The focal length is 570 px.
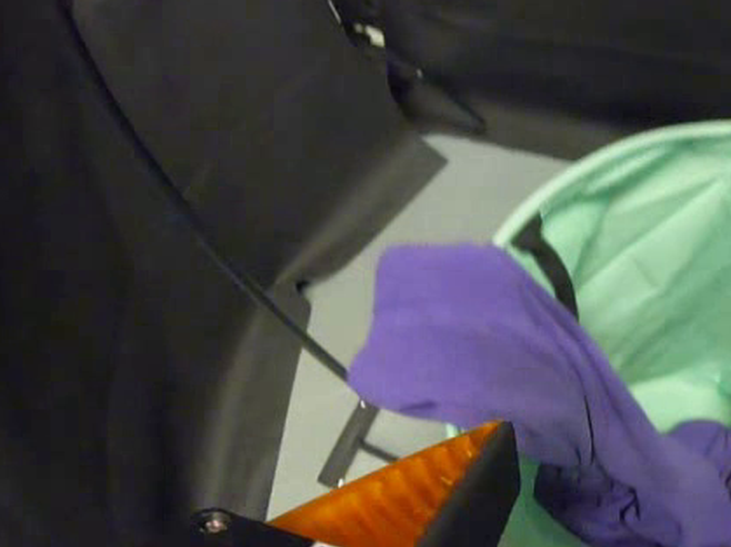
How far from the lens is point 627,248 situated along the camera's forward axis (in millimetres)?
335

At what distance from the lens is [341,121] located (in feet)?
2.578

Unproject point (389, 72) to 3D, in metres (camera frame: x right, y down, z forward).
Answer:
(0.017, -0.336, 0.809)

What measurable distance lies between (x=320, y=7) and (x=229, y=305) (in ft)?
1.512

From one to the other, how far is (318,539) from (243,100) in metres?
0.683

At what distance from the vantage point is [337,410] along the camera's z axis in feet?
2.269

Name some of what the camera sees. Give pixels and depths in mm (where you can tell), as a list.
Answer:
- black handle (545, 251): 286 mm
- purple garment (611, 446)

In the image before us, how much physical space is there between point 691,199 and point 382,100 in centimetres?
58.6

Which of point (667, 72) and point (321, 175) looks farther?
point (321, 175)

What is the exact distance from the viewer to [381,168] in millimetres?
842

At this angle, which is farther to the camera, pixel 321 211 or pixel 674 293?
pixel 321 211

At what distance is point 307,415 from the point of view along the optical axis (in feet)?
2.319

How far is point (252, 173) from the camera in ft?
2.452

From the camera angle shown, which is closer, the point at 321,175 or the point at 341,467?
the point at 341,467

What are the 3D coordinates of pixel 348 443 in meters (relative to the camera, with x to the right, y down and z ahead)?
(-0.040, 0.228, 0.664)

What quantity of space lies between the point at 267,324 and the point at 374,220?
233mm

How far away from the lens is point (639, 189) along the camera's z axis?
299mm

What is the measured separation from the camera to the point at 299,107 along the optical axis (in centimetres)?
74.6
